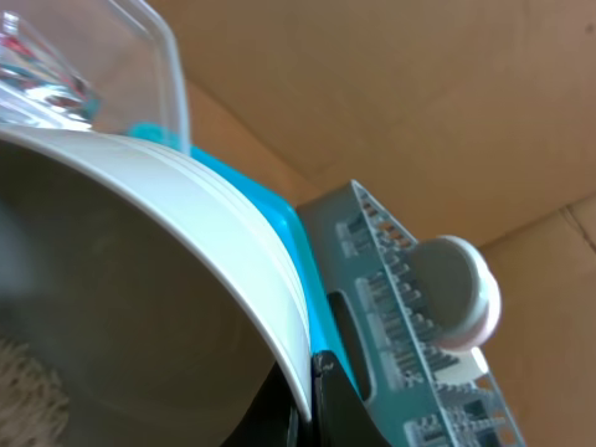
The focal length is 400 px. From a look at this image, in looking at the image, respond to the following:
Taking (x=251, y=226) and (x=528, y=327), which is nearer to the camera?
(x=251, y=226)

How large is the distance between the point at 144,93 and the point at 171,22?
0.822 ft

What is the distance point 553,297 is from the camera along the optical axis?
3.557 feet

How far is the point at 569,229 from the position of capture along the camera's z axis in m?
1.125

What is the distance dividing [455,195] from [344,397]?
967 millimetres

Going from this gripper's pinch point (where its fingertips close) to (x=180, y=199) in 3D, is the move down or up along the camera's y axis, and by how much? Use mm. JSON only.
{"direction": "up", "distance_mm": 39}

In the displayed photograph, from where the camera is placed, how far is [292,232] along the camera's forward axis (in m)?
0.589

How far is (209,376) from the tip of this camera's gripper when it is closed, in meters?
0.046

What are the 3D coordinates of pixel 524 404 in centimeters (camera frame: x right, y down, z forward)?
(59.0, 47.0, 102.1)

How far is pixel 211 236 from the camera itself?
77mm

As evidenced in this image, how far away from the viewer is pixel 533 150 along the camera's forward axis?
2.892 feet

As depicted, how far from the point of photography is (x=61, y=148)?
0.224ft

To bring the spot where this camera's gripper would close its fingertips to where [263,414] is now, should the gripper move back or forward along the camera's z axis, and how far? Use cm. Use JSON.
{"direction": "back", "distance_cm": 3.2}

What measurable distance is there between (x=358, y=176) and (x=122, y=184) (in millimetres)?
778

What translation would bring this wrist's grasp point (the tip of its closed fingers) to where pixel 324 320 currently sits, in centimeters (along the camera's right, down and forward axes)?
(3.4, 9.3, 43.2)

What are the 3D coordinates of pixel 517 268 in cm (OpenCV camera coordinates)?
(64.5, 13.3, 116.3)

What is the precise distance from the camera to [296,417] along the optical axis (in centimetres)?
6.6

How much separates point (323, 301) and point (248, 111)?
1.048 feet

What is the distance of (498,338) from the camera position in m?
1.117

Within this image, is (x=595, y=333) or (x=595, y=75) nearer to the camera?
(x=595, y=75)

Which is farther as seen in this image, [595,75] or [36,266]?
[595,75]

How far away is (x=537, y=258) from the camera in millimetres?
1143

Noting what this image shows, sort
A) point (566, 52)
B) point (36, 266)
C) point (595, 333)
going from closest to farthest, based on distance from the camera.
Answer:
1. point (36, 266)
2. point (566, 52)
3. point (595, 333)

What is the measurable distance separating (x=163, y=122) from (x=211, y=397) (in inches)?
8.73

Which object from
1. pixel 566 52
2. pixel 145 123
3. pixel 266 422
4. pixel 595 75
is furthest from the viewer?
pixel 595 75

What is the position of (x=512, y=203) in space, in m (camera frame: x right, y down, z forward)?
(0.563, -0.054, 1.040)

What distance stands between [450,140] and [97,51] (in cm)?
66.4
